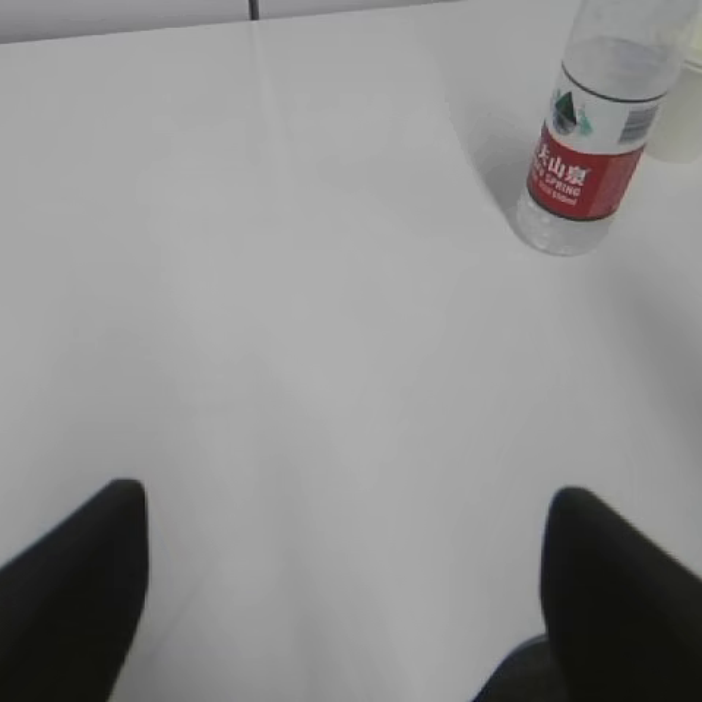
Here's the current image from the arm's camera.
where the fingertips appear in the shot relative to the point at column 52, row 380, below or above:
below
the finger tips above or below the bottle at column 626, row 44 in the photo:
below
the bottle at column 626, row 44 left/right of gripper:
right
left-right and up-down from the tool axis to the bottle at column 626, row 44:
14.0 centimetres to the right / 7.4 centimetres up
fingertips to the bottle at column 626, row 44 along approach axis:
29.0 centimetres
